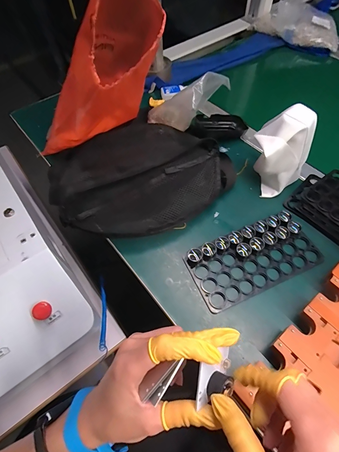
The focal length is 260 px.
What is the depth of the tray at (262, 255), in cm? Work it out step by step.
Edges: (196, 286), (304, 235)
Real size ≈ 18.3 cm
Size in the image = √((304 − 196)² + (286 − 235)²) = 119 px
Distance from the camera = focal length × real size ÷ size in the image = 260 × 18.3 ÷ 119 = 40.0 cm
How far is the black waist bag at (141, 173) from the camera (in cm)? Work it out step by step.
Edges: (60, 219), (217, 142)
Real size ≈ 31.3 cm
Size in the image = √((217 − 60)² + (219 − 142)²) = 175 px
Distance from the camera = focal length × real size ÷ size in the image = 260 × 31.3 ÷ 175 = 46.5 cm
